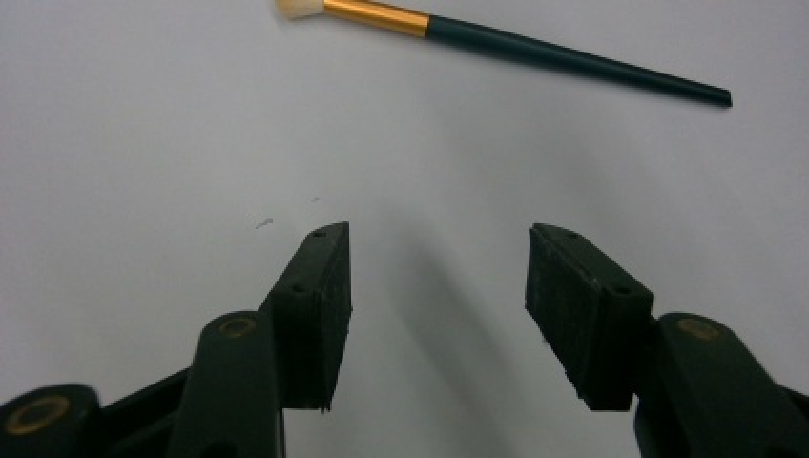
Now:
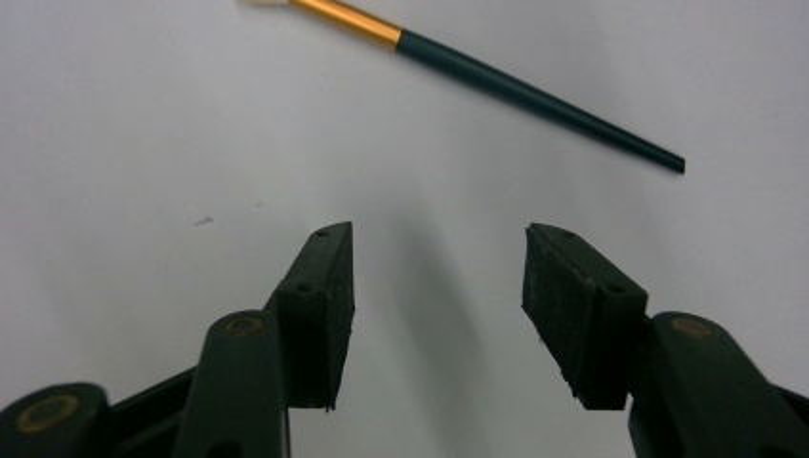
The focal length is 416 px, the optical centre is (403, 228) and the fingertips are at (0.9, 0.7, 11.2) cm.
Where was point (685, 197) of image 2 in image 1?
[735, 134]
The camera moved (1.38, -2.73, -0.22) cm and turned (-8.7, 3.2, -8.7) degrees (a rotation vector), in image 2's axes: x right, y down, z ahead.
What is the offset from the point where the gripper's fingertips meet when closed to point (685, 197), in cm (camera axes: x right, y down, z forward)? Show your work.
In image 1: (735, 134)
Lens distortion: small
Corrected for the turn = (735, 134) rotated by (8.7, -3.2, 8.7) degrees = (725, 121)
Parallax in y = 121 - 197 = -76 px
Pixels from centre = 121 - 228 = -107 px
Depth = (focal length · move down - pixels from centre · move ahead) / parallax = (416 · (-2.73) - (-107) · (-0.22)) / (-76) = (-1135.68 - 23.54) / (-76) = -1159.22 / (-76) = 15.3 cm
Right of the camera = (x - centre x) · depth / focal length = (685 - 403) · 15.3 / 416 = 10.4 cm
Down from the camera = (y - centre y) · depth / focal length = (197 - 228) · 15.3 / 416 = -1.1 cm
From the fingertips = (right, down, depth) - fingertips = (10.4, -1.1, 15.3) - (0.9, 0.7, 11.2) = (9.5, -1.8, 4.1) cm
Between the fingers? no
